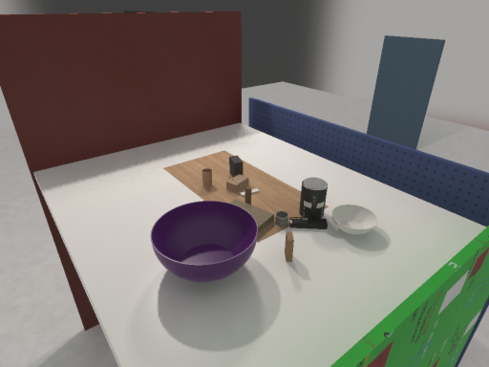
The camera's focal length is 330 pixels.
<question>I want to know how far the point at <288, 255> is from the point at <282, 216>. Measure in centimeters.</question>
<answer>18 centimetres.</answer>
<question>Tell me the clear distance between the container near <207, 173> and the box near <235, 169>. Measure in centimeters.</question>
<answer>8 centimetres.</answer>
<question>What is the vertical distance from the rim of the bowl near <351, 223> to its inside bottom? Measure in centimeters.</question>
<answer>4 centimetres.</answer>
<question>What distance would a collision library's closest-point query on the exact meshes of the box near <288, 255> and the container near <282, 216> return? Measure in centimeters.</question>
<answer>11 centimetres.</answer>
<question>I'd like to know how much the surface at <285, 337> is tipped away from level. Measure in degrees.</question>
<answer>0 degrees.</answer>
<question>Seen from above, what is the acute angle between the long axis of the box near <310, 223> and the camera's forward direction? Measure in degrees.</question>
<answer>86 degrees.</answer>
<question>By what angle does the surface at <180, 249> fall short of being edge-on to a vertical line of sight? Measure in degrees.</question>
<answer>50 degrees.</answer>
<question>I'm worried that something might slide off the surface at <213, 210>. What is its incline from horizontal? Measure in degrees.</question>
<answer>78 degrees.</answer>
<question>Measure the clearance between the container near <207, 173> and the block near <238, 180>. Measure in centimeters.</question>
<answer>6 centimetres.</answer>
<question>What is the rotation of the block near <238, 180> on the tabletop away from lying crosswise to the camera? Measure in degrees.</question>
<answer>53 degrees.</answer>
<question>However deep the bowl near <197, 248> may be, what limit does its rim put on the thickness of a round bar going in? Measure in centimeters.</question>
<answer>24 centimetres.</answer>
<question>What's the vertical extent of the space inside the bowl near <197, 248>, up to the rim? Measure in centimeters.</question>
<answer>10 centimetres.</answer>
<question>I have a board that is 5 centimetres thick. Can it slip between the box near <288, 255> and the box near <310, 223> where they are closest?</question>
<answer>Yes.</answer>
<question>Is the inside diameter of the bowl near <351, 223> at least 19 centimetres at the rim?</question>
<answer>No.</answer>
